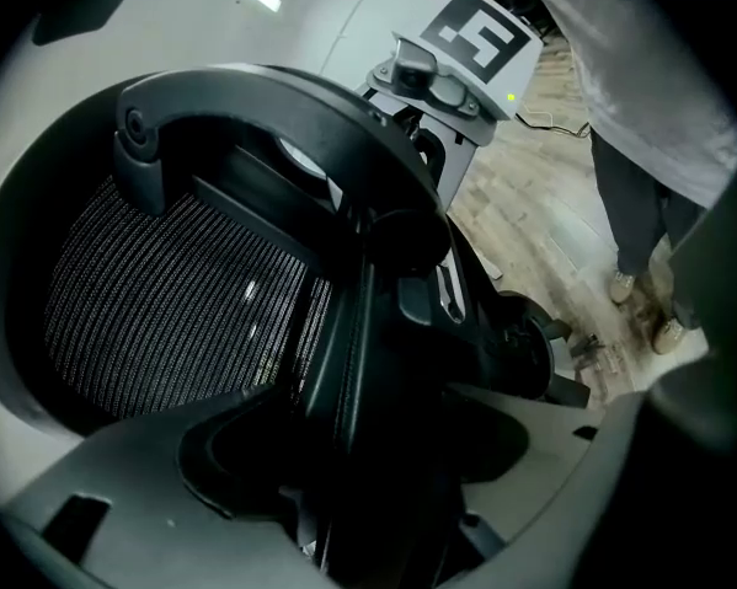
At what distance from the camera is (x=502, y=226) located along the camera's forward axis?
4.589ft

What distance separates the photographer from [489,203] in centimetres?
158.5

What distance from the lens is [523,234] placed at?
120.2cm

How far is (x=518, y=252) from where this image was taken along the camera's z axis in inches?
48.03

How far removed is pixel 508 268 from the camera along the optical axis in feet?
4.186

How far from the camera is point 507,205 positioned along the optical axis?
1.378 m

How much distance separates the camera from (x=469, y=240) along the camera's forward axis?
174.8 centimetres

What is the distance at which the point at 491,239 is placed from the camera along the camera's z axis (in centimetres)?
149.3
